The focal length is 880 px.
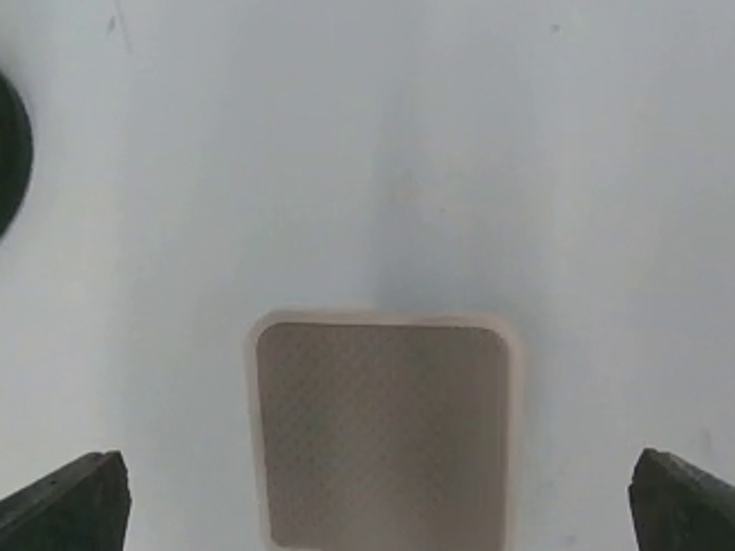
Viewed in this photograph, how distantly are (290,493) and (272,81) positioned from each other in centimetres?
19.3

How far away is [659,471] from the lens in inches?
5.25

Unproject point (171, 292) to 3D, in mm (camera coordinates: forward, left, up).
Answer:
(337, 75, -7)

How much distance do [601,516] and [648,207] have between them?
0.11 metres

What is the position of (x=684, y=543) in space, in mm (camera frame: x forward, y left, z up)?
(120, -45, -38)

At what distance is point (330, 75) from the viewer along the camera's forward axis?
1.166ft

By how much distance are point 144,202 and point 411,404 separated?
7.23 inches

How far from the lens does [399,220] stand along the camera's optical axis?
334 millimetres

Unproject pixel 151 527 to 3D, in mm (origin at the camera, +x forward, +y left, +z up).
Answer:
(311, 78, -91)

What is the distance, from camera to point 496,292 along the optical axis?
1.052 feet

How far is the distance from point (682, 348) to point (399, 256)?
0.11 m

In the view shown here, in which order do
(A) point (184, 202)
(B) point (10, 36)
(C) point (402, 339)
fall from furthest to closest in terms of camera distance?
(B) point (10, 36) > (A) point (184, 202) > (C) point (402, 339)

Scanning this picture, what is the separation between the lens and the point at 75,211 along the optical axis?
353 millimetres

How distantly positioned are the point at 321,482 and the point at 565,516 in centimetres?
11.7

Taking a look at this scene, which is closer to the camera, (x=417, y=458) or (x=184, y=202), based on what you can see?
(x=417, y=458)

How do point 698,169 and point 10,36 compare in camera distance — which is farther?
point 10,36

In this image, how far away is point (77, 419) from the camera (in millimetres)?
327

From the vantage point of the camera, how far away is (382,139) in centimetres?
34.4

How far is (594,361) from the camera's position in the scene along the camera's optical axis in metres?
0.31

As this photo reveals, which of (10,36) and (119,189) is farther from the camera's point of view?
(10,36)

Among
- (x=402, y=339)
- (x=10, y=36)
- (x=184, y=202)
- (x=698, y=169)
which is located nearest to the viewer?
(x=402, y=339)

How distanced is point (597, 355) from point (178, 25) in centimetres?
21.4

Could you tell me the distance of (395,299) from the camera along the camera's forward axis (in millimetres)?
324
